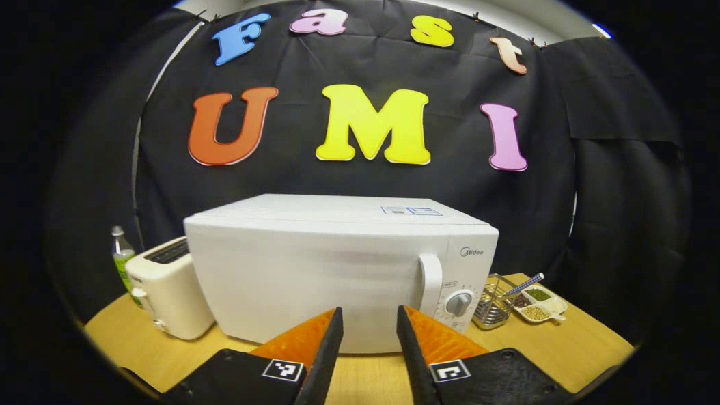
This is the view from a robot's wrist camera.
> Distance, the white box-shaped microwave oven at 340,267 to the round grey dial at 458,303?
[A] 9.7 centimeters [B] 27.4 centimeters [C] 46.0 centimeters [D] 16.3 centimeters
D
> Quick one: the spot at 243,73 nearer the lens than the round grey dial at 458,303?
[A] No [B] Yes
A
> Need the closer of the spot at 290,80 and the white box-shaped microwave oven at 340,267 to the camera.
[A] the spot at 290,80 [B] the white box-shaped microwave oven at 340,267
B
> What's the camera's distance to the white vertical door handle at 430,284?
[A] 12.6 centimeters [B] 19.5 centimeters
B
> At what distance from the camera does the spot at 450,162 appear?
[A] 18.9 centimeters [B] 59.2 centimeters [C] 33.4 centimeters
B
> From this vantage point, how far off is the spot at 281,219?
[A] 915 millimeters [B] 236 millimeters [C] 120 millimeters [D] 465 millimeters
B
